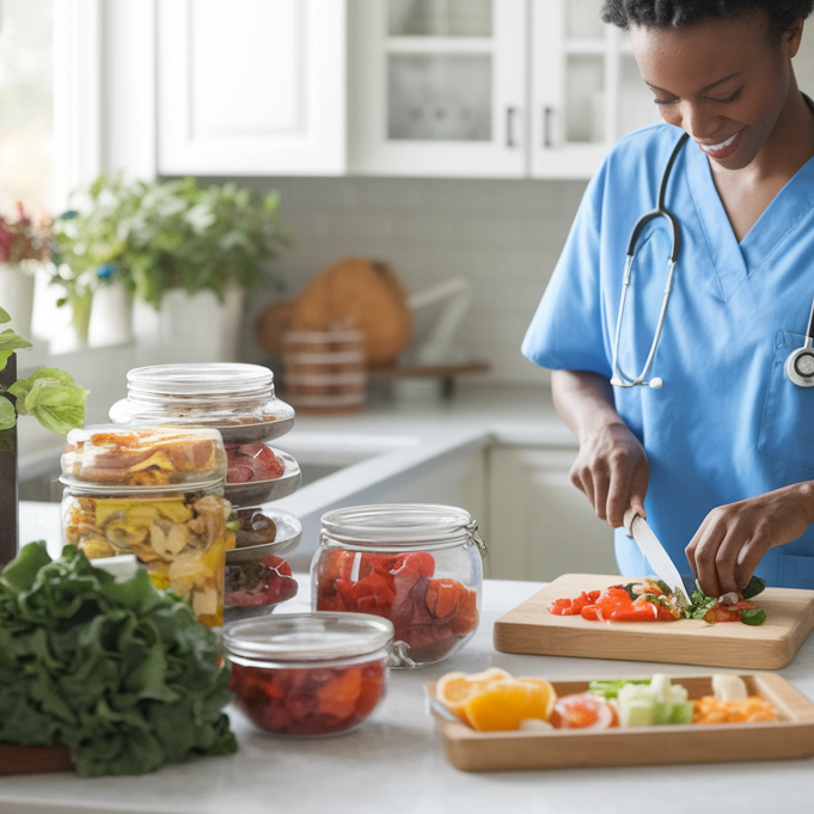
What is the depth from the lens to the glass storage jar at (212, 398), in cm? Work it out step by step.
Opposite edges: (108, 412), (295, 412)
True size across the line of sight ≈ 17.3 cm
Size in the image = 295 - 108 = 187 px
Focal length ≈ 1390 px
Depth = focal length · true size / size in the image = 1390 · 17.3 / 187 = 128.6 cm
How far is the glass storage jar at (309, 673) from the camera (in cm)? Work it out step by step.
Opposite edges: (223, 640), (392, 640)
True size across the line of sight ≈ 12.9 cm
Size in the image = 392 - 223 = 169 px
Depth = focal length · true size / size in the image = 1390 · 12.9 / 169 = 106.1 cm
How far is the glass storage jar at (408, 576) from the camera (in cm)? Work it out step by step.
Opposite edges: (311, 586), (481, 586)
True size across the line of sight ≈ 15.2 cm
Size in the image = 481 - 311 = 170 px
Depth = focal length · true size / size in the image = 1390 · 15.2 / 170 = 124.3 cm
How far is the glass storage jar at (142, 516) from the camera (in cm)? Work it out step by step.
Opposite edges: (206, 427), (206, 625)
True size across the line of sight ≈ 16.3 cm
Size in the image = 625 - 427 = 198 px
Depth = focal length · true size / size in the image = 1390 · 16.3 / 198 = 114.4 cm
